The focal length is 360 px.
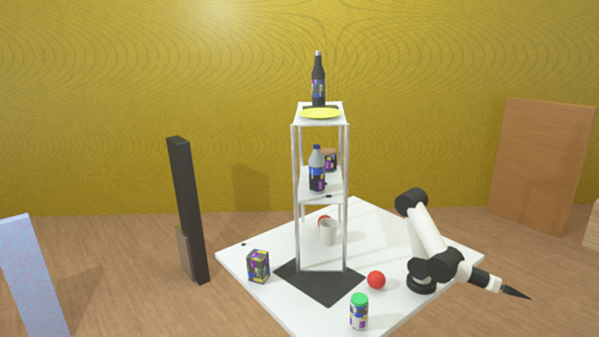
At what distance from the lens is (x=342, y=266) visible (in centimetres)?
149.7

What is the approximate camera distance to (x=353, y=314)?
119.7 cm

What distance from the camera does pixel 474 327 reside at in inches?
94.53

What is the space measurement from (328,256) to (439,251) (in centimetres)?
56.6

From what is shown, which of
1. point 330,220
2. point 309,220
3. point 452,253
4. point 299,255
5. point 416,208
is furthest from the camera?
point 309,220

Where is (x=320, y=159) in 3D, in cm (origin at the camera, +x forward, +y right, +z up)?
(142.1, 8.4, 3.6)

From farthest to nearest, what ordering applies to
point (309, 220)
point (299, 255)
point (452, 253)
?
point (309, 220) → point (299, 255) → point (452, 253)

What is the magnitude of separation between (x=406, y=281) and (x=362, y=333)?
31.3 centimetres

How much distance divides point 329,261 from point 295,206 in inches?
13.43

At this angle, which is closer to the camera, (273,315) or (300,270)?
(273,315)

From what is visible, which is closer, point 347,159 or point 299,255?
point 347,159

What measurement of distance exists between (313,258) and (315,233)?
0.675 ft

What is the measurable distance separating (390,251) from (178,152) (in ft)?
5.170

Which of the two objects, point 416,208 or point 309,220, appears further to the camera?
point 309,220

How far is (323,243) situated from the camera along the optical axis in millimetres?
1688

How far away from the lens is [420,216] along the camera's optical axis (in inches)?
49.54

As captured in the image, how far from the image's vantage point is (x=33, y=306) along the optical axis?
7.236 ft

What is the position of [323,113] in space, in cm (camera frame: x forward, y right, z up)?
(142.7, 9.7, 22.0)

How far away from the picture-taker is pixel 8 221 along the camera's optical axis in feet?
6.592

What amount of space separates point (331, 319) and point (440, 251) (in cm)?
44.9

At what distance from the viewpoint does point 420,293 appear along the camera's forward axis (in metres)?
1.365

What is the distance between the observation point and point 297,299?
1369 mm

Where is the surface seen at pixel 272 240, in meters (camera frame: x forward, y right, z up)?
(1.756, -0.133, -0.352)
